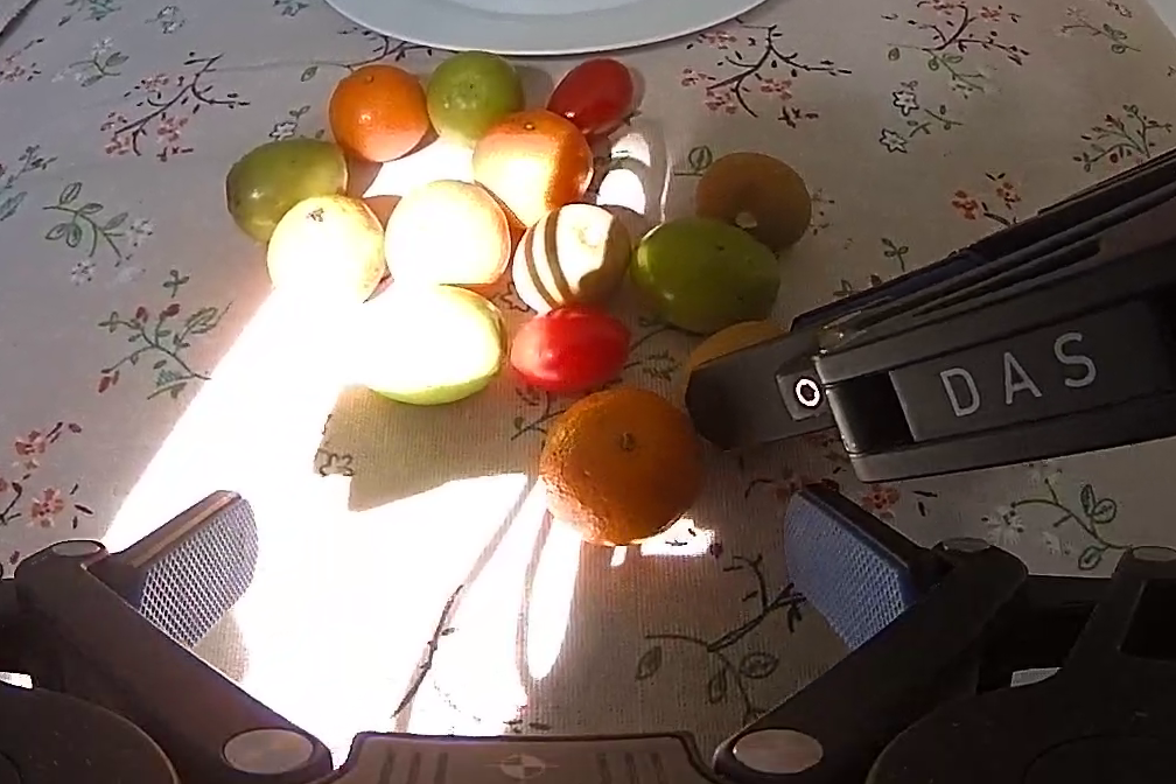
the orange at x=618, y=469 measured width ... 0.033 metres.
the red tomato at x=573, y=348 or the orange at x=618, y=469 in front ... The orange.
